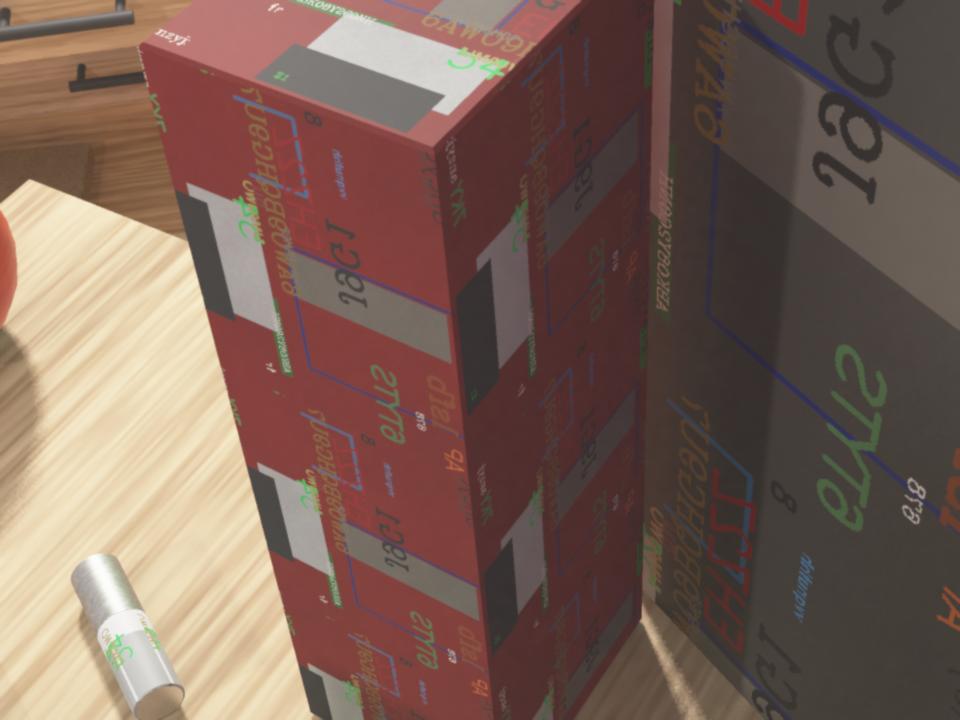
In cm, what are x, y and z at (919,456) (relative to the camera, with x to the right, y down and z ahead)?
(8.1, 1.8, 29.3)

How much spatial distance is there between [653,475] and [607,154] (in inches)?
4.82

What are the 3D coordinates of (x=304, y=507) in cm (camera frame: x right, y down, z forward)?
(-3.8, 3.2, 34.1)

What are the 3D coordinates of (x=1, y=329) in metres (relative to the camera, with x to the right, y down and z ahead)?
(-0.159, -0.010, 0.526)

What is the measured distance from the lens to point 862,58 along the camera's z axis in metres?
0.256

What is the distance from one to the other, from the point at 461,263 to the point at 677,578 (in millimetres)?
177

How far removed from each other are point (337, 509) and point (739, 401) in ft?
0.293

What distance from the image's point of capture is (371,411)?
0.299 metres

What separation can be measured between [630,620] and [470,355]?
0.543ft

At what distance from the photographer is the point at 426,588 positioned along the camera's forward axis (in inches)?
13.13

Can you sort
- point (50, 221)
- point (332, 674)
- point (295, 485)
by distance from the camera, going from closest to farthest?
1. point (295, 485)
2. point (332, 674)
3. point (50, 221)

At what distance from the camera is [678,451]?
0.378 meters

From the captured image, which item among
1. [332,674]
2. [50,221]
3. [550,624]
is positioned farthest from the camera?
[50,221]

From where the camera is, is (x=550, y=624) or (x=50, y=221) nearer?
(x=550, y=624)

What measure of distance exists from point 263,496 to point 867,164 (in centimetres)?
15.3

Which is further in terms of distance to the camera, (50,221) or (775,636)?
(50,221)

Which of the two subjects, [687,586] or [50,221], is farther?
[50,221]

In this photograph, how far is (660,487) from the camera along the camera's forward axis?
39.6 cm

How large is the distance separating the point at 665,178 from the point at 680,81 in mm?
27

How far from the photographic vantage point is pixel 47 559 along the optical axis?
457 millimetres

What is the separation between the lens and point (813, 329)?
304 millimetres

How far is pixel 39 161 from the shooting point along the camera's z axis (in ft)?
5.228

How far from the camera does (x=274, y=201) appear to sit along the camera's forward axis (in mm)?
272
